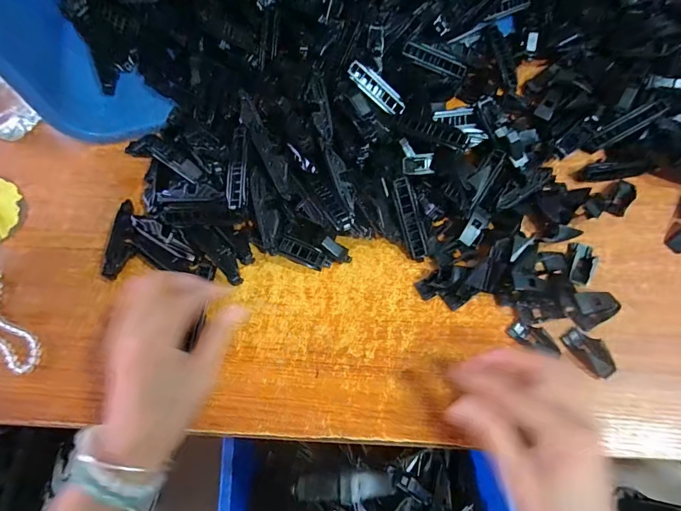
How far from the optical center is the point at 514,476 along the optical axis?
22.9cm

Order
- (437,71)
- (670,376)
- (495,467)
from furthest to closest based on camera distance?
1. (437,71)
2. (670,376)
3. (495,467)

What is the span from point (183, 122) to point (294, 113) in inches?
4.25

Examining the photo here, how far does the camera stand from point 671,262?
1.147ft

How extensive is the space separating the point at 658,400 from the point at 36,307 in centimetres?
53.3

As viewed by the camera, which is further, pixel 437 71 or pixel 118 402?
pixel 437 71

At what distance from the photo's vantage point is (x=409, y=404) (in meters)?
0.305

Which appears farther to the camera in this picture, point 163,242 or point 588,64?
point 588,64

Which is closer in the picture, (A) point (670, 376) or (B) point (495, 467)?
(B) point (495, 467)

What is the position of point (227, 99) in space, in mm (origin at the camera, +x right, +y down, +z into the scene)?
(-113, -156, 383)

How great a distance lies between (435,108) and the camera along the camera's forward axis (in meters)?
0.397

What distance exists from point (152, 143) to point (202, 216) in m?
0.112

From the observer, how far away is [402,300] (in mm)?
343

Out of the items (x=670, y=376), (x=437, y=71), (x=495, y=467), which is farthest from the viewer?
(x=437, y=71)

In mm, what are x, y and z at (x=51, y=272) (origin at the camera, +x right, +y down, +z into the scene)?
(-272, 16, 359)

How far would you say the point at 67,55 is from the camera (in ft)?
1.396

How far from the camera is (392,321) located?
13.20 inches

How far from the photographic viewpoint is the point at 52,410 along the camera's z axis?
31.7 cm

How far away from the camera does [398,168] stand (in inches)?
14.56

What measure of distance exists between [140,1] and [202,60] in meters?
0.127

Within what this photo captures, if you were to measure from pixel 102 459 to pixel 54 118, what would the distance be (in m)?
0.329

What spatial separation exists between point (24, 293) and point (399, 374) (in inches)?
13.75

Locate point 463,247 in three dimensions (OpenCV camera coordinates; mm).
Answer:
(114, -8, 356)
